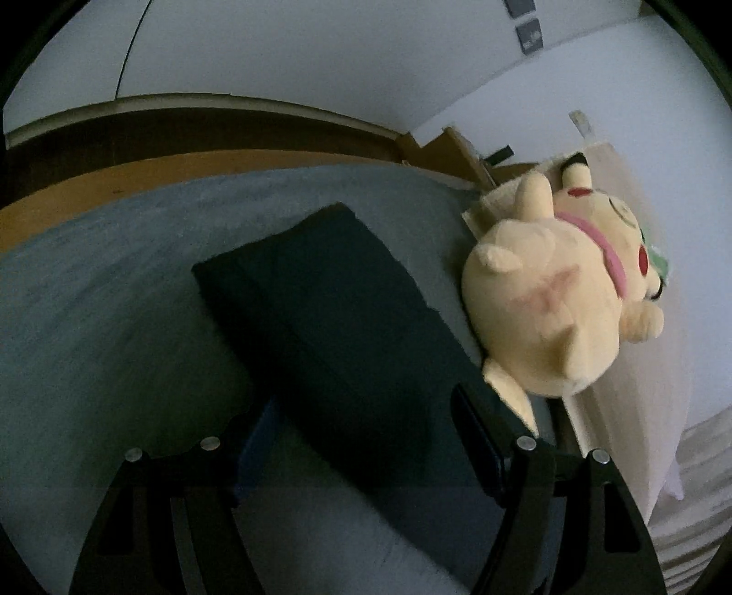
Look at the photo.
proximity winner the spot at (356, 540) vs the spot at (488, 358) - the spot at (356, 540)
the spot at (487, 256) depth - 9 in
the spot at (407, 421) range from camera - 5 in
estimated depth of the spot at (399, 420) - 5 in
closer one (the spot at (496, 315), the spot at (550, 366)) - the spot at (550, 366)
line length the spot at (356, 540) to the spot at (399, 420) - 3 in
